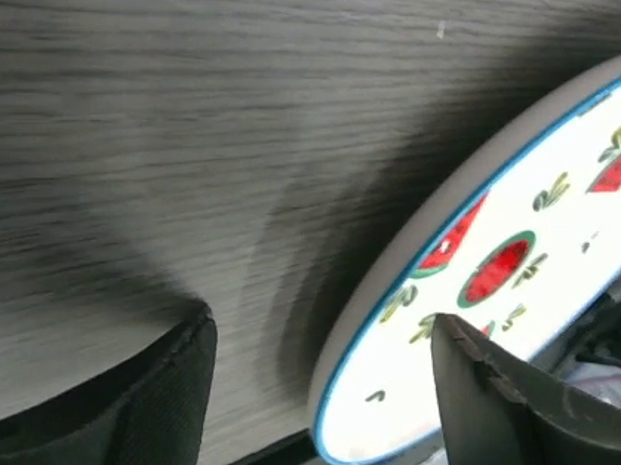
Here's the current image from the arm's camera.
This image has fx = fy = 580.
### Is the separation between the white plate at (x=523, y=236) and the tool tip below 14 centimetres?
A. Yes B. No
A

